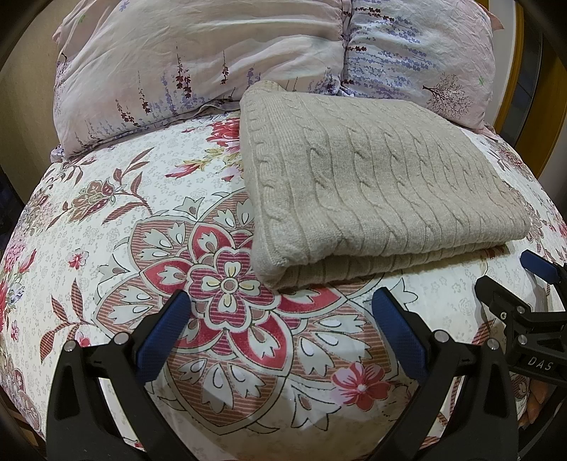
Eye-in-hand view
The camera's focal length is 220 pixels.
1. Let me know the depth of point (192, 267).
12.1 centimetres.
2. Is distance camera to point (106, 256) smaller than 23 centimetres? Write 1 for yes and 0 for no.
1
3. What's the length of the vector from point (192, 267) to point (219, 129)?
18.1 centimetres.
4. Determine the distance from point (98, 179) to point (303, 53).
30.9 centimetres.
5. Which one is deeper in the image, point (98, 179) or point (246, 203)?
Point (98, 179).
